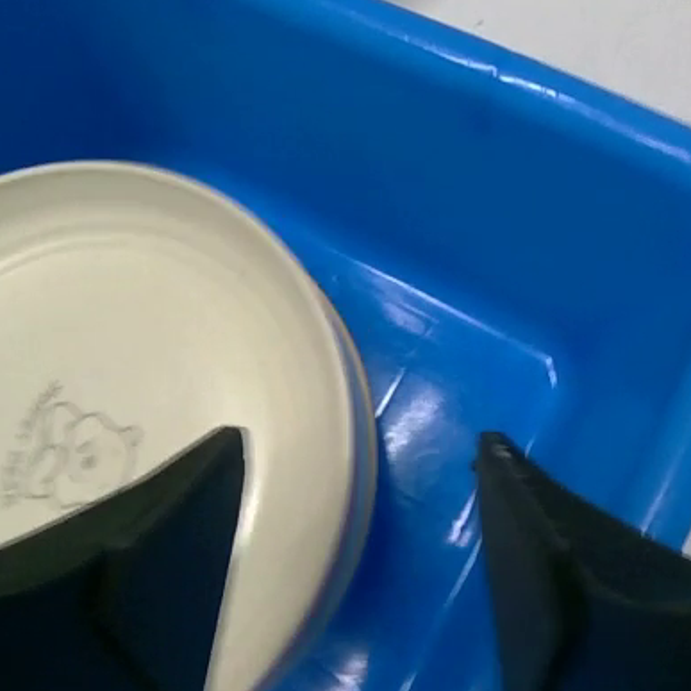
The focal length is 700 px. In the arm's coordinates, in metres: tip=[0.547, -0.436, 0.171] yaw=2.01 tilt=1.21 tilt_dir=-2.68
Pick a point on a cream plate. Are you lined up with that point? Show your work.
Cream plate: at (40, 415)
Where the gripper would land if it went straight down: (388, 520)
Gap right in the image ≈ -0.115 m
Gap up in the image ≈ 0.026 m
Image right, in the arm's axes = (cos(yaw), sin(yaw)) = (cos(2.01), sin(2.01)) = (-0.425, 0.905)
Image up, in the arm's axes = (-sin(yaw), cos(yaw)) = (-0.905, -0.425)
Move = gap right × image right + gap up × image up = -0.115 × (-0.425, 0.905) + 0.026 × (-0.905, -0.425) = (0.025, -0.115) m
Goal = tip + move = (0.547, -0.436) + (0.025, -0.115) = (0.572, -0.551) m
Distance to move = √(0.025² + (-0.115)²) = 0.118 m
Lined up (within 0.02 m)? 0.118 ≥ 0.02, so no
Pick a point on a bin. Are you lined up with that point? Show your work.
Bin: at (611, 200)
Where the gripper would land if it went straight down: (388, 520)
Gap right in the image ≈ 0.074 m
Gap up in the image ≈ 0.087 m
Image right, in the arm's axes = (cos(yaw), sin(yaw)) = (cos(2.01), sin(2.01)) = (-0.425, 0.905)
Image up, in the arm's axes = (-sin(yaw), cos(yaw)) = (-0.905, -0.425)
Move = gap right × image right + gap up × image up = 0.074 × (-0.425, 0.905) + 0.087 × (-0.905, -0.425) = (-0.110, 0.030) m
Goal = tip + move = (0.547, -0.436) + (-0.110, 0.030) = (0.437, -0.406) m
Distance to move = √((-0.110)² + 0.030²) = 0.114 m
Lined up (within 0.02 m)? 0.114 ≥ 0.02, so no
